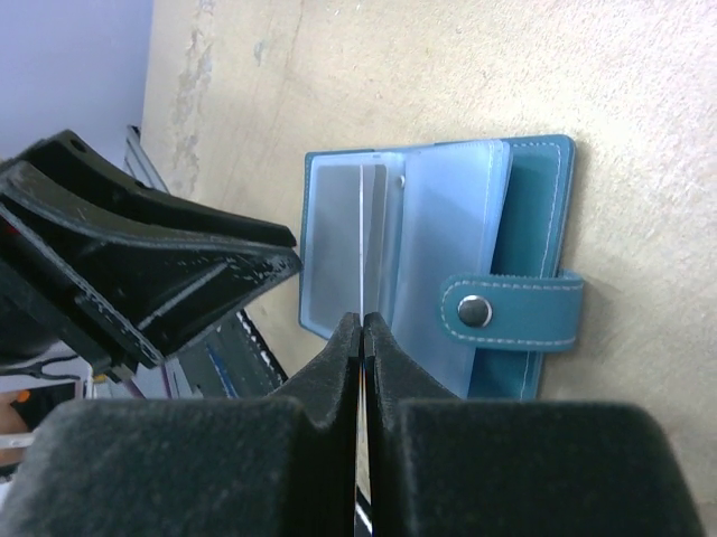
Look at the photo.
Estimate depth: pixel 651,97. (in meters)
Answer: 0.122 m.
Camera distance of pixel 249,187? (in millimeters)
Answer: 331 mm.
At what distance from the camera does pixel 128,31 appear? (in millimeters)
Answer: 567 mm.
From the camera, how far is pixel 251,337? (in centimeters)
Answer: 32.8 cm.
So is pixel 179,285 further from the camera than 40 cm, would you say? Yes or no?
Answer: No.
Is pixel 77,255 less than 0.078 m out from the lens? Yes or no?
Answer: No.
